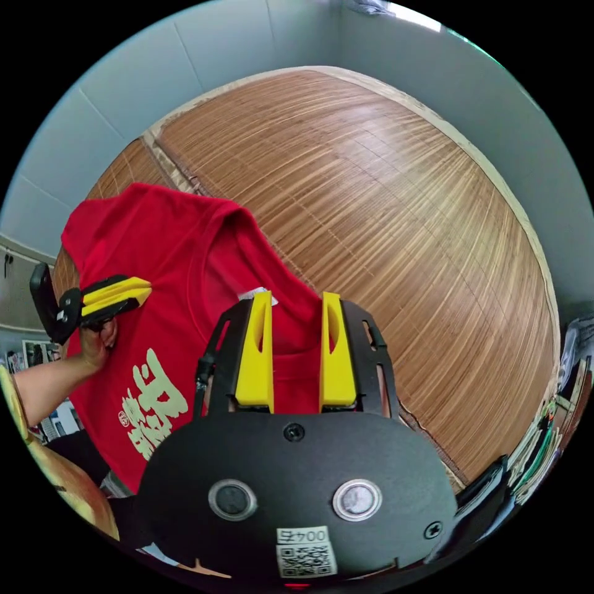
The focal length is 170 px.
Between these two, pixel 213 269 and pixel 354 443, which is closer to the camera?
pixel 354 443

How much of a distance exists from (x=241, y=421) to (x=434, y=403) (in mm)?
211

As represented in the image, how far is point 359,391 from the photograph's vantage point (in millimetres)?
61

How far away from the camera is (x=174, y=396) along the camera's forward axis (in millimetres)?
147

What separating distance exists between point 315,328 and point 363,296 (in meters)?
0.05

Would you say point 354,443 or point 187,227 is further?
point 187,227

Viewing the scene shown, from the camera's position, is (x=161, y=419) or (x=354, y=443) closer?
(x=354, y=443)

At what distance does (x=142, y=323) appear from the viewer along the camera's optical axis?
6.25 inches

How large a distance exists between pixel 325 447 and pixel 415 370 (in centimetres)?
15.5

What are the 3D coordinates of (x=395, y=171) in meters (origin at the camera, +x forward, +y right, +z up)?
(0.170, 0.134, 0.171)

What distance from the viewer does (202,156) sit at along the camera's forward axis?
187 mm

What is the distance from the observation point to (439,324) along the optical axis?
5.77 inches

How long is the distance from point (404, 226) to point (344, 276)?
0.319 ft

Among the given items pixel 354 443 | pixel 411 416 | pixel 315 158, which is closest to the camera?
pixel 354 443

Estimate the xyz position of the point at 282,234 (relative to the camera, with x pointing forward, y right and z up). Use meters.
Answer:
(0.161, -0.012, 0.064)

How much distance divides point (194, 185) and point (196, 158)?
0.07 meters

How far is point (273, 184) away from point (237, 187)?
4.3cm

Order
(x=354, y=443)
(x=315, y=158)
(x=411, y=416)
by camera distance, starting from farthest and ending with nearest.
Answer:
(x=315, y=158)
(x=411, y=416)
(x=354, y=443)

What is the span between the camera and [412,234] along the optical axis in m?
0.16

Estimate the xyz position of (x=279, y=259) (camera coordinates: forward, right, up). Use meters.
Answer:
(0.151, -0.014, 0.036)

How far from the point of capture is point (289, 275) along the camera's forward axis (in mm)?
149

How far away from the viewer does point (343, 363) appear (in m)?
0.07

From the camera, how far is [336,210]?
0.16m
